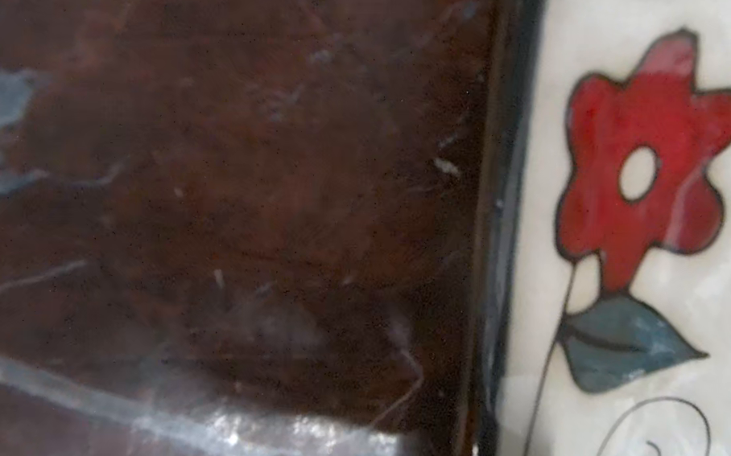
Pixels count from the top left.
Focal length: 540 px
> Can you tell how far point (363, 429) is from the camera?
10.6 cm
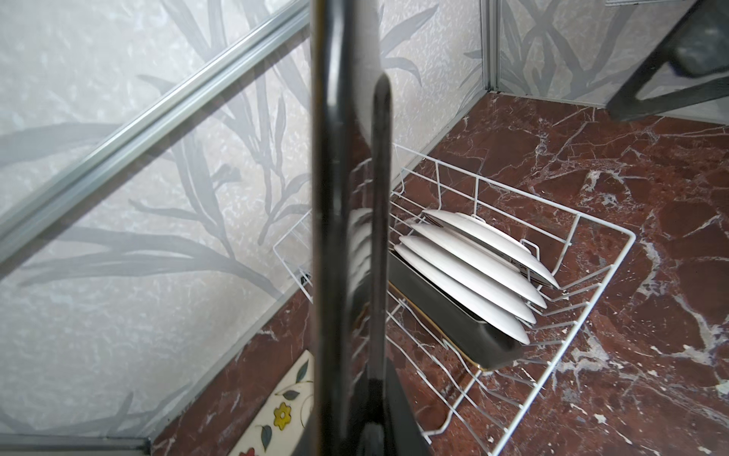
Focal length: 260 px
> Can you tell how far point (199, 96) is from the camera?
34.2 cm
